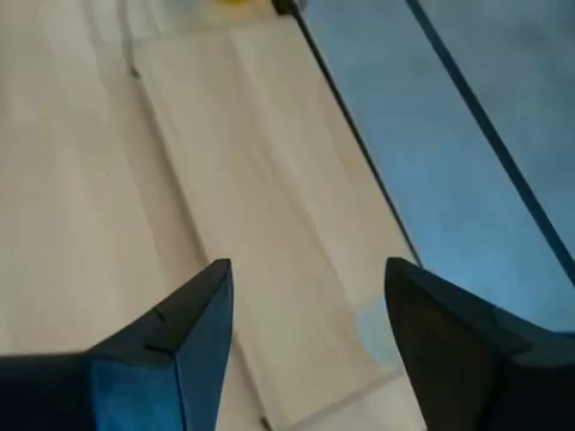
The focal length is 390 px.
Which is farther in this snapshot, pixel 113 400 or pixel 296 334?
pixel 296 334

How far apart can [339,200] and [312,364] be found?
0.525 feet

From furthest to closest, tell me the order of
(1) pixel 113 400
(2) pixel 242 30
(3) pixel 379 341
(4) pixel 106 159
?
(2) pixel 242 30 > (4) pixel 106 159 > (3) pixel 379 341 > (1) pixel 113 400

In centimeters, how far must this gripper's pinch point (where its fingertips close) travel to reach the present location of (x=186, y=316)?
4.5

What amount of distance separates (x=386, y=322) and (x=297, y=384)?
103 mm

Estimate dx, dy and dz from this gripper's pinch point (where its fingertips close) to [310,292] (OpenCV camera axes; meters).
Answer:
(0.016, 0.053, 0.252)

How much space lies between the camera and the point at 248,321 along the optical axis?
33.8 cm

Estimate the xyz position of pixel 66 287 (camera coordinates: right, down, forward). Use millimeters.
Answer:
(-202, 66, 345)

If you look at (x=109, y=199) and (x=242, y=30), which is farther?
(x=242, y=30)

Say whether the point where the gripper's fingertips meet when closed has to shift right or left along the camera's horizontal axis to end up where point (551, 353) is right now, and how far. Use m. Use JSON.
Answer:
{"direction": "right", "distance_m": 0.036}

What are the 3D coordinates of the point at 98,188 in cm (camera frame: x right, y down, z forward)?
(-19.0, -2.7, 38.2)

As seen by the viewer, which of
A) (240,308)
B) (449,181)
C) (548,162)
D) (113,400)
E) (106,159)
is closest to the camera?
(113,400)

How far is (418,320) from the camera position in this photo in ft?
0.288

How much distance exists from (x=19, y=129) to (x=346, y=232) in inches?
13.61

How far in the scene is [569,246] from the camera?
1588 millimetres

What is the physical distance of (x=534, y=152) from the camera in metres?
1.706

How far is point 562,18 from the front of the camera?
6.803 ft

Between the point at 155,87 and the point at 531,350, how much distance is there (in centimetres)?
39.4

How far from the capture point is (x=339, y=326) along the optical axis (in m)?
0.359

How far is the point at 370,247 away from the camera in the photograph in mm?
393

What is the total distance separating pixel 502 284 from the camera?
57.27 inches

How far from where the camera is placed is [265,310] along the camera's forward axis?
34.5 centimetres

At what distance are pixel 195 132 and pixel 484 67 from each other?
182.4cm

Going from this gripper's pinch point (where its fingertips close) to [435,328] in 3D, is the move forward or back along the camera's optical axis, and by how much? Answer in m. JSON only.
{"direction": "back", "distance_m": 0.028}

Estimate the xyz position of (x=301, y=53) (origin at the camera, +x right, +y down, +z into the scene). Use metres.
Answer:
(0.015, -0.186, 0.448)

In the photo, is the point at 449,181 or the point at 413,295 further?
the point at 449,181

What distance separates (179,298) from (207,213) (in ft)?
0.936
